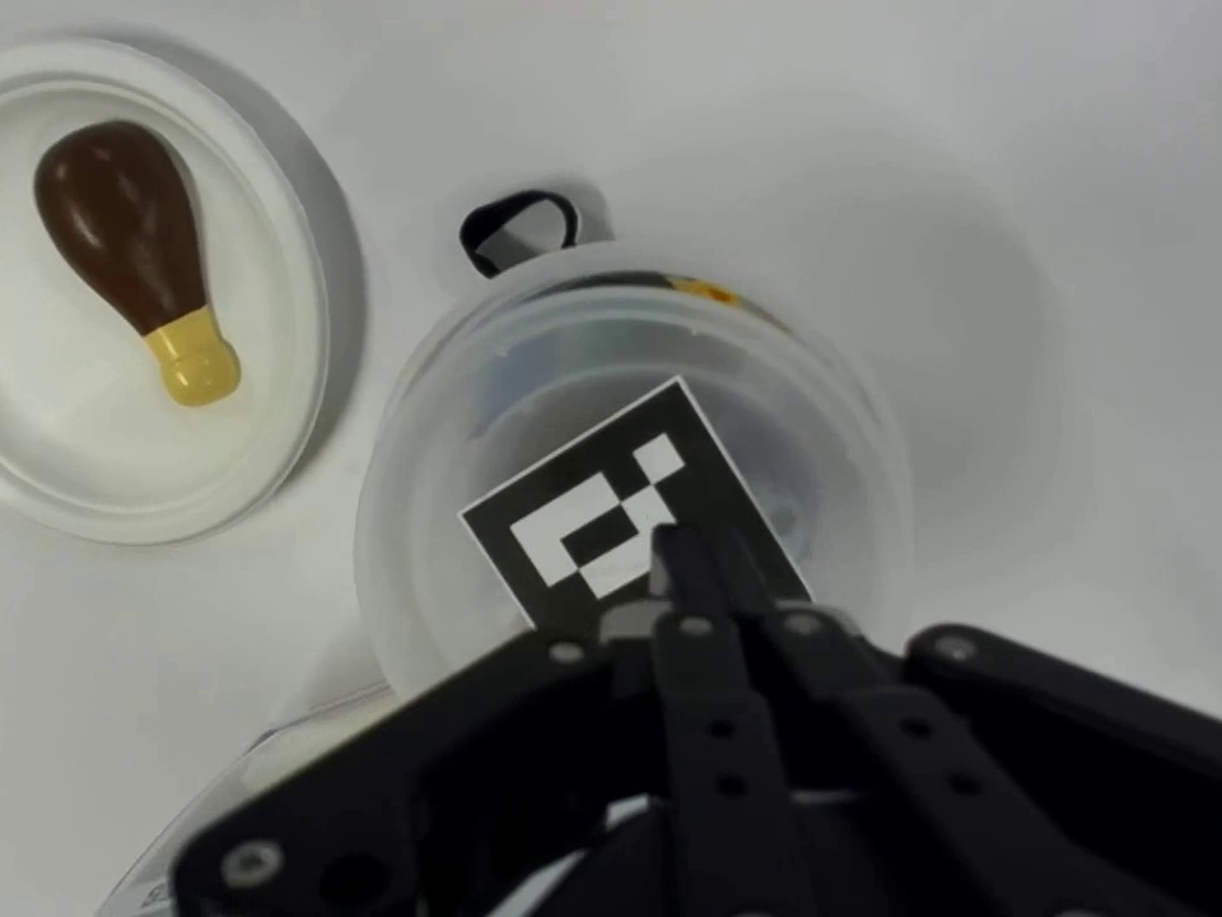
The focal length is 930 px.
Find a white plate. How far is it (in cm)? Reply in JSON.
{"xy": [23, 367], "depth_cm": 30.7}
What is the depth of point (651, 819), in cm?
9.2
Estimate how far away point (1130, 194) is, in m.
0.237
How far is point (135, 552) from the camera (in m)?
0.326
